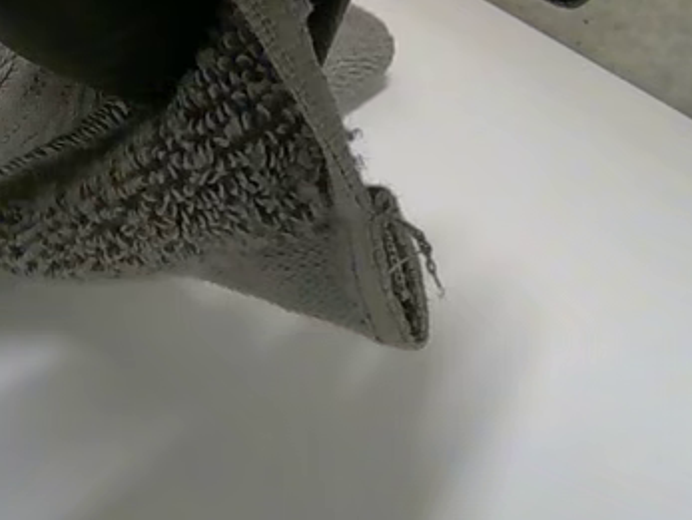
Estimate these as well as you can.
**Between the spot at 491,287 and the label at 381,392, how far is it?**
I'd need a view that shows the label, and this one doesn't.

